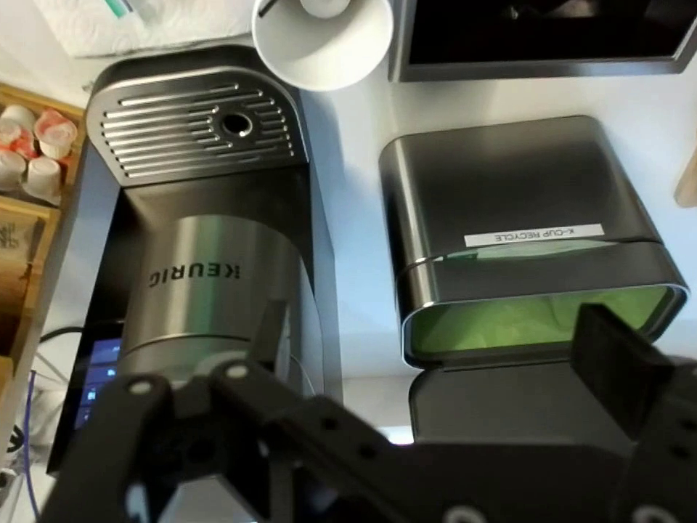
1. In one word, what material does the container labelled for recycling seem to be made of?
Metal
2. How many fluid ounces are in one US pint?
16 fluid ounces
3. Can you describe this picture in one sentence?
A robot's black gripper is above a white counter with an upside-down-facing Keurig coffee maker, an open metal K-cup recycling bin, a white cup and a wooden holder of coffee pods.
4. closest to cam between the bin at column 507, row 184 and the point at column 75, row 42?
point at column 75, row 42
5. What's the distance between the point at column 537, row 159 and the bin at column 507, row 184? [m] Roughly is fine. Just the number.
0.04
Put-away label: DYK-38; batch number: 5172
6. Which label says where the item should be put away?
The put-away label is DYK-38.
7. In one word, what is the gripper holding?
Nothing
